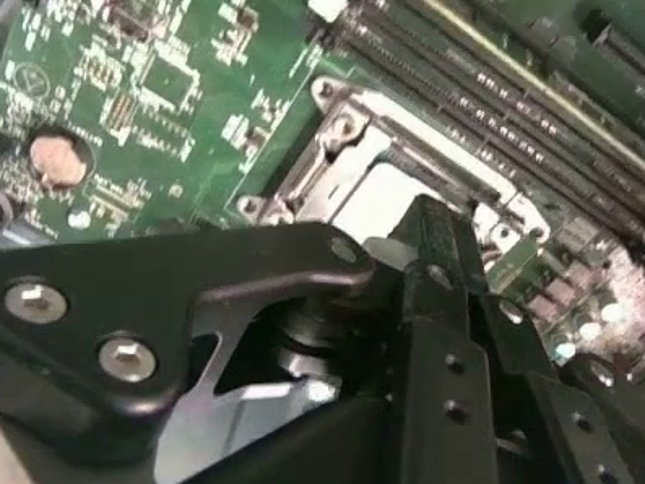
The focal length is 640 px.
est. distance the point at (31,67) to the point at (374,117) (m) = 0.12
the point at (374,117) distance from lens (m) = 0.22
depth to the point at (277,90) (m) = 0.23
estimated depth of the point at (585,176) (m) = 0.22
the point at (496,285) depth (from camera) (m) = 0.25
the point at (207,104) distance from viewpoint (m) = 0.23
